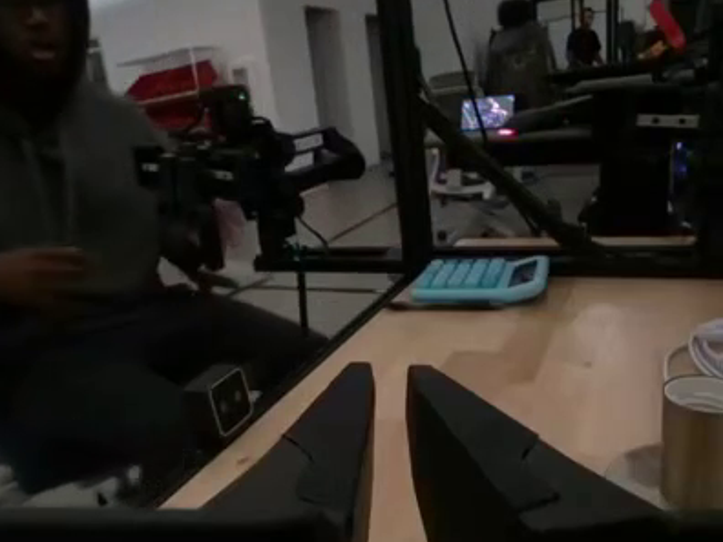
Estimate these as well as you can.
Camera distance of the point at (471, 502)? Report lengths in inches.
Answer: About 3 in.
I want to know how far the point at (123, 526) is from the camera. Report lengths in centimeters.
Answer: It's roughly 3 cm from the lens.
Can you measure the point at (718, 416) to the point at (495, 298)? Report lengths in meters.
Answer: approx 0.38 m
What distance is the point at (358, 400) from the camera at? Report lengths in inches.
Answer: That's 3 in.
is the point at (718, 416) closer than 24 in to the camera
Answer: yes
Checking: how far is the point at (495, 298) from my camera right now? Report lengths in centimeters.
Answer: It's about 66 cm away.
